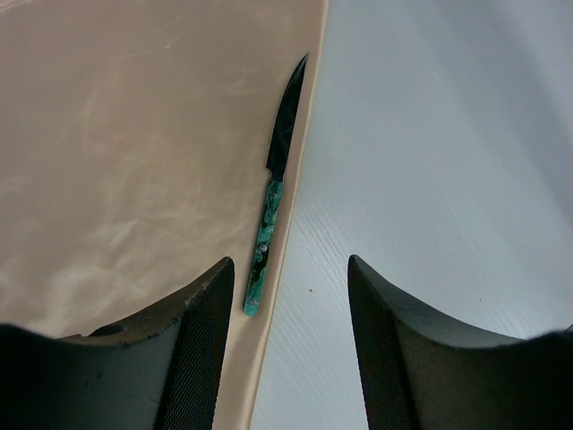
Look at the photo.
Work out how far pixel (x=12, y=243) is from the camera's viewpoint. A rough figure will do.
260 millimeters.
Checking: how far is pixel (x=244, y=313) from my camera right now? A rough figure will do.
293 millimeters.
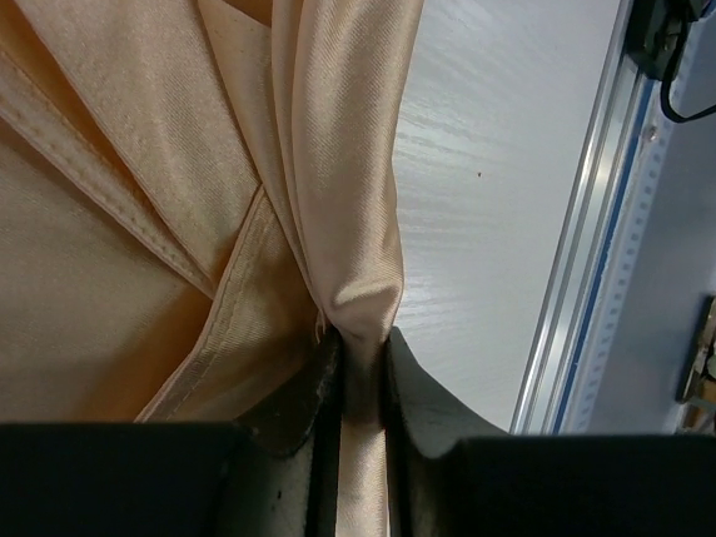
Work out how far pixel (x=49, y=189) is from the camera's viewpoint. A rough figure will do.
92 millimeters.
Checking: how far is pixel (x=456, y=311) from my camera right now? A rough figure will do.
205 millimeters.
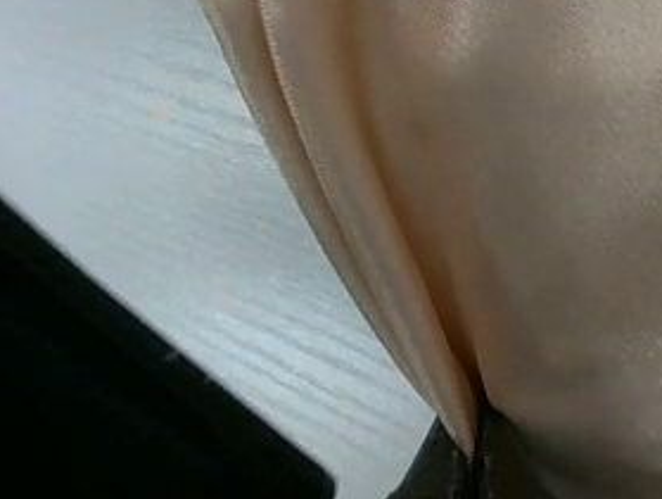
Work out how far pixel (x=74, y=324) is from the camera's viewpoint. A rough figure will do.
71 millimeters.
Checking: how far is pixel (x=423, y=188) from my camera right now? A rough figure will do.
138 millimeters.
